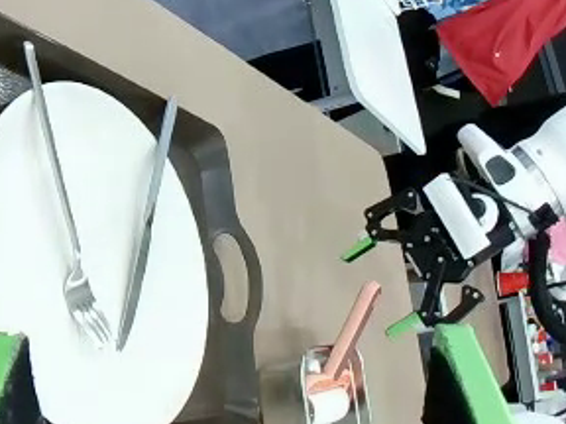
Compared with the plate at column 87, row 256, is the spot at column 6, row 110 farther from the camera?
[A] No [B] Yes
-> [A] No
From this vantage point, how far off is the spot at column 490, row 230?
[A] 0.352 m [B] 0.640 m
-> [B] 0.640 m
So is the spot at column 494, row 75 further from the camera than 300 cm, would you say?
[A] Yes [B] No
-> [B] No
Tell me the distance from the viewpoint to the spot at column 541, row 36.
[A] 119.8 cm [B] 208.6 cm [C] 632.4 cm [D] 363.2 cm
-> [B] 208.6 cm
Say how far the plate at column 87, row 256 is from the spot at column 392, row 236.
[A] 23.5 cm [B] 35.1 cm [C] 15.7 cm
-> [B] 35.1 cm
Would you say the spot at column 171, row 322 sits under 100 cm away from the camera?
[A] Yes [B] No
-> [A] Yes
